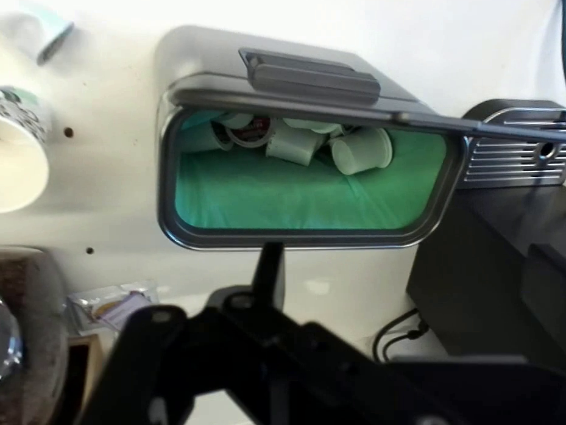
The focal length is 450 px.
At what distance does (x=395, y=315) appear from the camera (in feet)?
2.55

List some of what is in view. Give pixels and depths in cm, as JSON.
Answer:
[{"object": "lid", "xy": [438, 122], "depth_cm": 33.3}]

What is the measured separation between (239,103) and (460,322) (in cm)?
47.4

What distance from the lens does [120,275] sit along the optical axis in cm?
59.5

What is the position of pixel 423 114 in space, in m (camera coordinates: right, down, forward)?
(0.107, -0.075, 0.332)

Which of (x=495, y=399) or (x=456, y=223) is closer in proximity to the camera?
(x=495, y=399)

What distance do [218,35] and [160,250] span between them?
28.4cm

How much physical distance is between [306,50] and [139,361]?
0.42 m

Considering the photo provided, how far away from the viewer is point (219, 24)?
0.46 m

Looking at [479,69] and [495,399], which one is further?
[479,69]

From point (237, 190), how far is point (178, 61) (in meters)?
0.12

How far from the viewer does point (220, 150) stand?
1.542 feet

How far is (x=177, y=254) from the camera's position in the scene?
1.967 ft

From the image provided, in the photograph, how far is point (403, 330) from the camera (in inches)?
31.36

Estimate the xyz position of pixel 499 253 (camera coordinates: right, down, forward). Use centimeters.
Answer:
(26.1, 5.0, 52.1)

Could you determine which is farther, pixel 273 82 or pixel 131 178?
pixel 131 178

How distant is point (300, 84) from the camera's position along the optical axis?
0.33 m

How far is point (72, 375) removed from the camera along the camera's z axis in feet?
1.74
